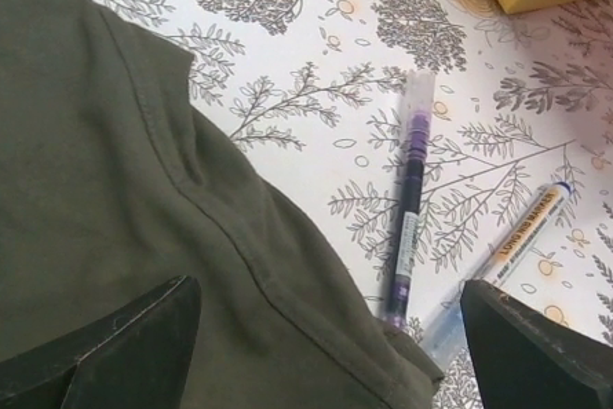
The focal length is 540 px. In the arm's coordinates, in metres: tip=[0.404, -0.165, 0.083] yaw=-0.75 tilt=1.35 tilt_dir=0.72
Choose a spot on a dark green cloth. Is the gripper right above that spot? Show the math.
Dark green cloth: pixel (72, 185)
Going straight down, the gripper lands at: (295, 317)
Gap right in the image ≈ -0.073 m
Gap up in the image ≈ 0.033 m
Image right, in the arm's axes = (cos(yaw), sin(yaw)) = (cos(-0.75), sin(-0.75)) = (0.732, -0.682)
Image up, in the arm's axes = (-sin(yaw), cos(yaw)) = (0.682, 0.732)
Move = gap right · image right + gap up · image up = -0.073 · (0.732, -0.682) + 0.033 · (0.682, 0.732) = (-0.031, 0.074) m
New position = tip + move = (0.404, -0.165) + (-0.031, 0.074) = (0.373, -0.091) m
Length of the move = √((-0.031)² + 0.074²) = 0.080 m
Lined up (within 0.02 m)? 0.080 ≥ 0.02, so no
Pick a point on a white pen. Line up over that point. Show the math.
White pen: pixel (442, 343)
Going straight down, the gripper lands at: (295, 317)
Gap right in the image ≈ 0.071 m
Gap up in the image ≈ 0.005 m (as if seen from straight overhead; perspective puts the point's pixel below the landing spot)
Image right, in the arm's axes = (cos(yaw), sin(yaw)) = (cos(-0.75), sin(-0.75)) = (0.732, -0.682)
Image up, in the arm's axes = (-sin(yaw), cos(yaw)) = (0.682, 0.732)
Move = gap right · image right + gap up · image up = 0.071 · (0.732, -0.682) + 0.005 · (0.682, 0.732) = (0.055, -0.045) m
New position = tip + move = (0.404, -0.165) + (0.055, -0.045) = (0.459, -0.210) m
Length of the move = √(0.055² + (-0.045)²) = 0.071 m
Lined up to begin with (within 0.02 m)? 0.071 ≥ 0.02, so no
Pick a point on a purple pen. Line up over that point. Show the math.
Purple pen: pixel (420, 83)
Going straight down, the gripper lands at: (295, 317)
Gap right in the image ≈ 0.068 m
Gap up in the image ≈ 0.134 m
Image right, in the arm's axes = (cos(yaw), sin(yaw)) = (cos(-0.75), sin(-0.75)) = (0.732, -0.682)
Image up, in the arm's axes = (-sin(yaw), cos(yaw)) = (0.682, 0.732)
Move = gap right · image right + gap up · image up = 0.068 · (0.732, -0.682) + 0.134 · (0.682, 0.732) = (0.141, 0.052) m
New position = tip + move = (0.404, -0.165) + (0.141, 0.052) = (0.545, -0.113) m
Length of the move = √(0.141² + 0.052²) = 0.150 m
Lined up to begin with (within 0.02 m)? 0.150 ≥ 0.02, so no
